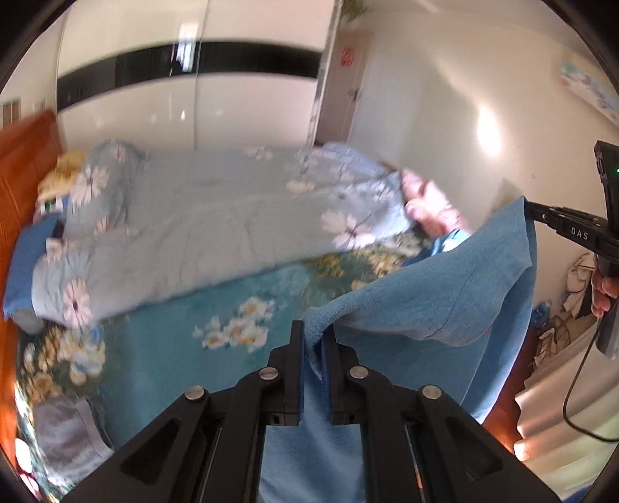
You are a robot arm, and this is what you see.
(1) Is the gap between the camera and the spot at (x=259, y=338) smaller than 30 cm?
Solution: No
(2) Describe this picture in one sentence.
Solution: Two grippers hold up a piece of blue fabric over a bed with flowered bedding, in a room with a glossy white wardrobe and pale walls.
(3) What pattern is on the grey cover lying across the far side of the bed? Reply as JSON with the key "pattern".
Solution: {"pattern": "floral"}
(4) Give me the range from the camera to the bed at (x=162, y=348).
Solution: Close to 48.6 cm.
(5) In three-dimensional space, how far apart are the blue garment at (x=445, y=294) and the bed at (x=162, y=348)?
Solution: Estimated: 60.4 cm.
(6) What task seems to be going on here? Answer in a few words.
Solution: Handling or folding a blue cloth item
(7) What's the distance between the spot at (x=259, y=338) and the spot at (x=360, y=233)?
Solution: Straight line: 53.1 cm.
